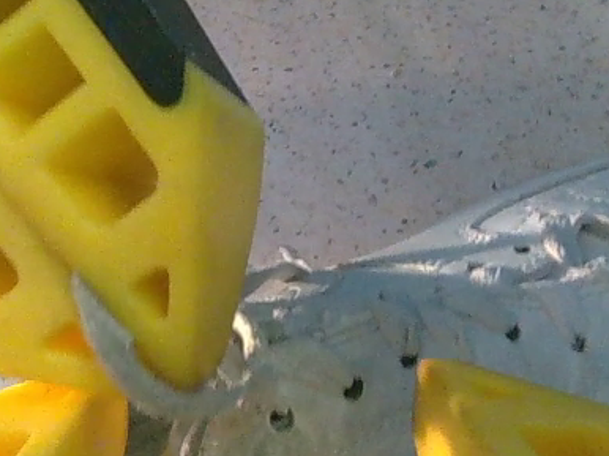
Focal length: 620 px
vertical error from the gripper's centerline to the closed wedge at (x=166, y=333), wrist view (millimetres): up by 24
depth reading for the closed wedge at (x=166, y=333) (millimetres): 70
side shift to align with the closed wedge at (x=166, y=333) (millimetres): left by 12
